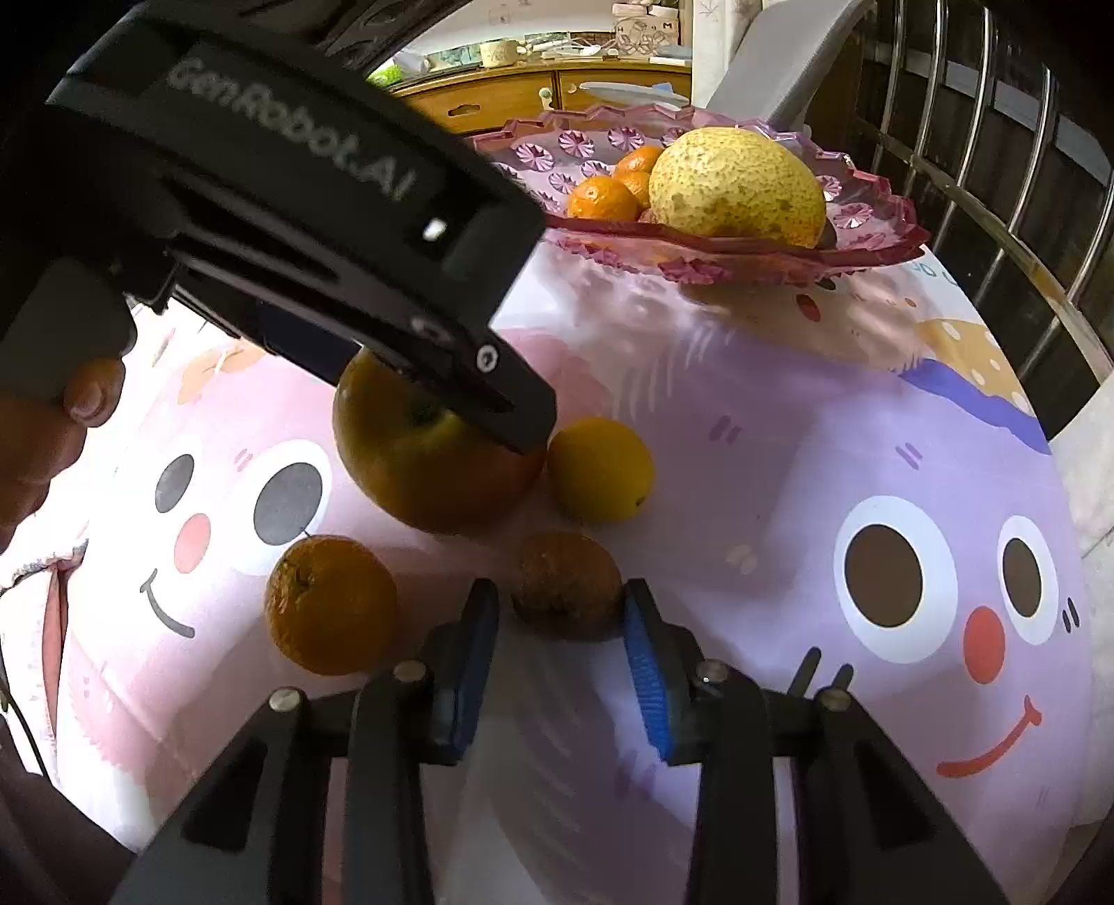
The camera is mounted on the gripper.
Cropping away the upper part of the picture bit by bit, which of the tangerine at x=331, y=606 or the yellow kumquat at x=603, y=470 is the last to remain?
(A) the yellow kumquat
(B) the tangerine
B
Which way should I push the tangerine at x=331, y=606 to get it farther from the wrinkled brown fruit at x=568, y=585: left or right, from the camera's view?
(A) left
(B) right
A
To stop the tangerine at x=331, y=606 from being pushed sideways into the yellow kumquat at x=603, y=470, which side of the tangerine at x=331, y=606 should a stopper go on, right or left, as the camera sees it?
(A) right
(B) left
A
